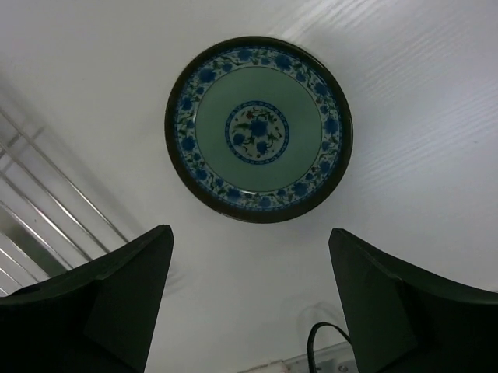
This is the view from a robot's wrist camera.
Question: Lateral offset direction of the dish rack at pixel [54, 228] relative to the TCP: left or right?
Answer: With respect to the fingers, the dish rack at pixel [54, 228] is located on the left.

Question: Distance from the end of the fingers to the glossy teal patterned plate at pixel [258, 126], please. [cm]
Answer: The gap between the jaw tips and the glossy teal patterned plate at pixel [258, 126] is about 13 centimeters.

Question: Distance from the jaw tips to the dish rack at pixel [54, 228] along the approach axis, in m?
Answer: In the gripper's forward direction, the gap from the tips to the dish rack at pixel [54, 228] measures 0.11 meters.

